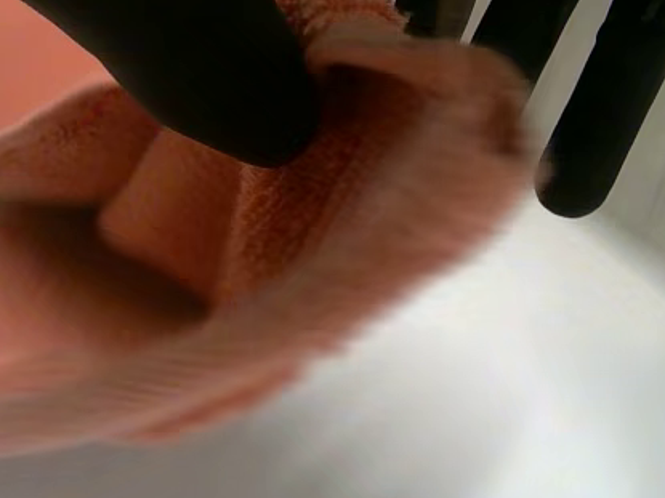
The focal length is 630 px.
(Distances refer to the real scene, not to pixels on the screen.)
Prompt: How far is the spot at column 563, row 421 away from the spot at column 660, row 439?
Response: ~7.0 cm.

Prompt: Taking the spot at column 255, row 429 as the reference, how far behind it is the spot at column 588, row 461 in depth?
Response: ~5.9 cm.

Prompt: Distance of the spot at column 563, row 421 from the lens?
Response: ~31.2 cm.

Prompt: camera distance: the spot at column 167, row 461 less than the spot at column 660, row 439? Answer yes or no.
Response: Yes.

Prompt: Estimate how far from the lens the spot at column 173, row 450 is.
Response: ~21.9 cm.

Prompt: Guess how far the spot at column 23, row 497 is from the lens.
Response: ~19.0 cm.

Prompt: how far is the spot at column 588, row 461 from the spot at column 167, row 461 in real life
Response: ~19.4 cm.

Prompt: Any idea how far the spot at column 255, row 429 is from the spot at column 173, row 450?
Response: ~3.1 cm.

